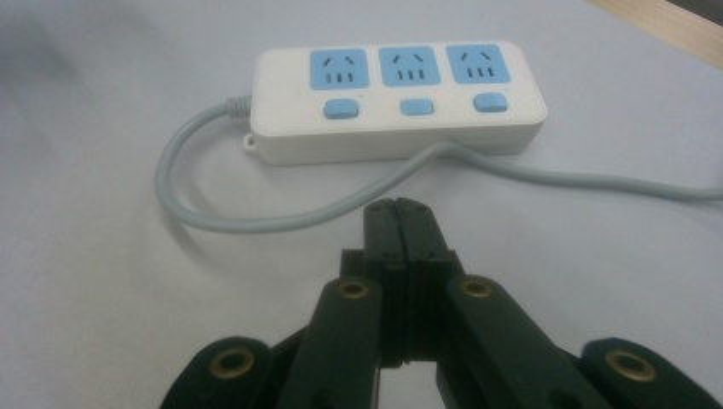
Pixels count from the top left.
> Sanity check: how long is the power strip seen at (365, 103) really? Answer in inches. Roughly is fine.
6 in.
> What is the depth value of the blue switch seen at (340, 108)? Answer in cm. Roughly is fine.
20 cm.
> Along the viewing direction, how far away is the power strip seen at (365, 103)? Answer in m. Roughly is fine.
0.21 m.
